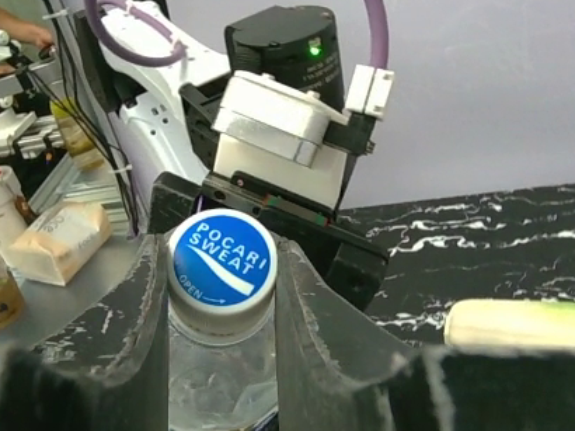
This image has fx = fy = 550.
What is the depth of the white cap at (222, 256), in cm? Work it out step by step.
True size ≈ 3.4 cm
Edge pixels: (222, 209), (222, 343)
Size in the image = 343 - 209 = 134 px
Distance = focal length * true size / size in the image = 550 * 3.4 / 134 = 14.0 cm
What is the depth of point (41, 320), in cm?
80.3
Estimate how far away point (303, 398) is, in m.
0.079
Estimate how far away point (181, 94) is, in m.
0.388
